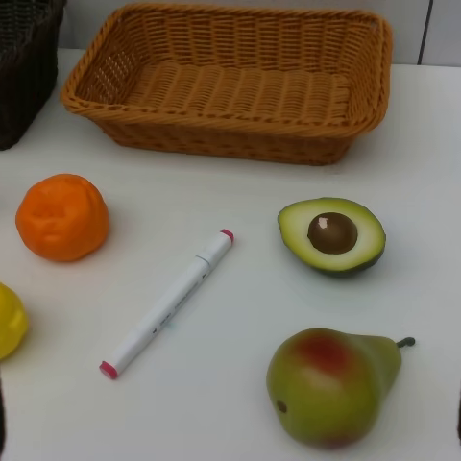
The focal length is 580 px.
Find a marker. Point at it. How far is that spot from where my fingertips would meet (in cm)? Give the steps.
Where the fingertips would meet: pixel (239, 382), depth ≈ 12.0 cm
Marker: pixel (167, 300), depth ≈ 43.6 cm
Ahead = object depth - fingertip depth = 43.6 - 12.0 = 31.6 cm
Right of the fingertips ≈ -4.2 cm
Down from the fingertips ≈ 1.9 cm
Total distance = sqrt(ahead^2 + right^2 + down^2) = sqrt(31.6^2 + (-4.2)^2 + 1.9^2) = 31.9 cm
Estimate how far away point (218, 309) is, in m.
0.443
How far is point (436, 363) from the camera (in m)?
0.398
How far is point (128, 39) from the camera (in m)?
0.632
